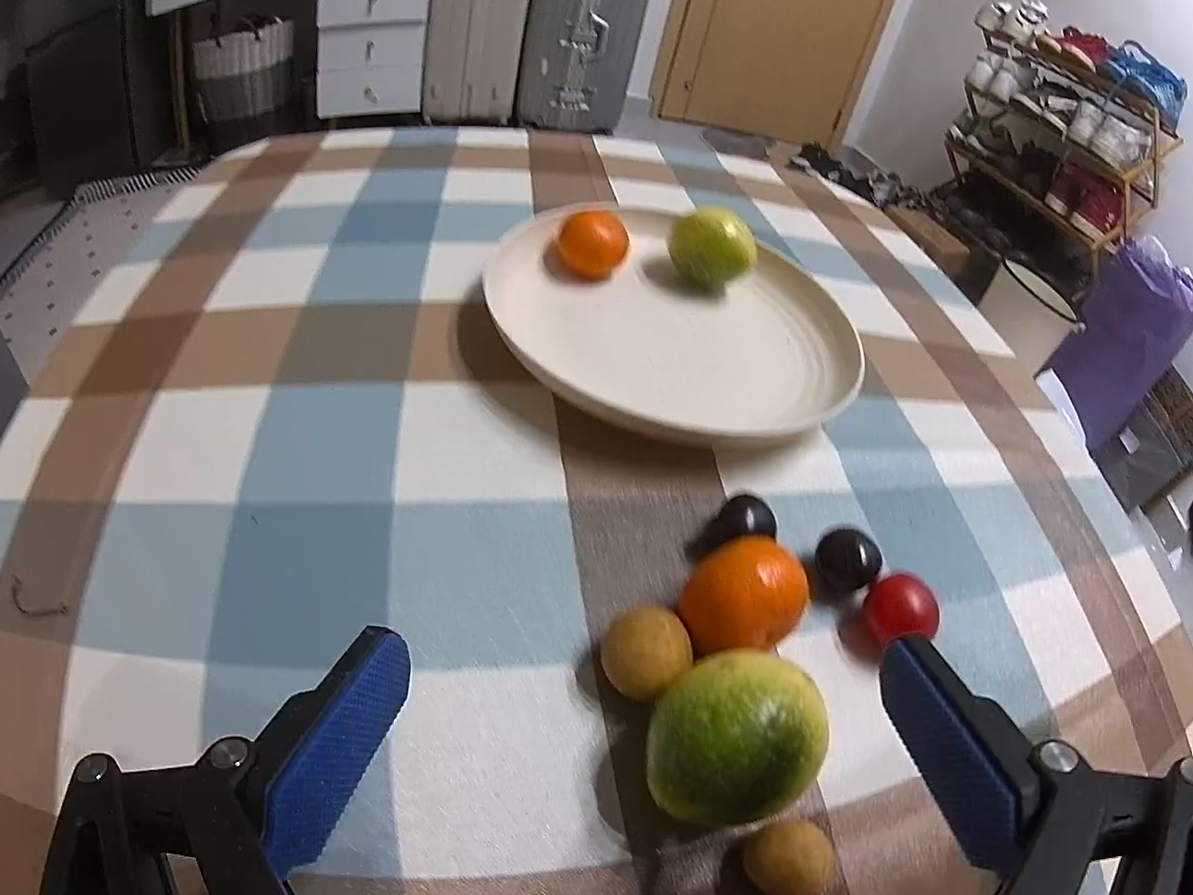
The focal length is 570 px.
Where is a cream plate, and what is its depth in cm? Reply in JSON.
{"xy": [764, 358], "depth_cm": 29.4}
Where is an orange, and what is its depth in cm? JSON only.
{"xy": [744, 596], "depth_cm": 16.0}
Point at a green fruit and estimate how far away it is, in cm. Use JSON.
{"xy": [739, 729], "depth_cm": 12.2}
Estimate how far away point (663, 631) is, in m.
0.157
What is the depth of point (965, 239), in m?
1.403
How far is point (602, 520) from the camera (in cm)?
21.0
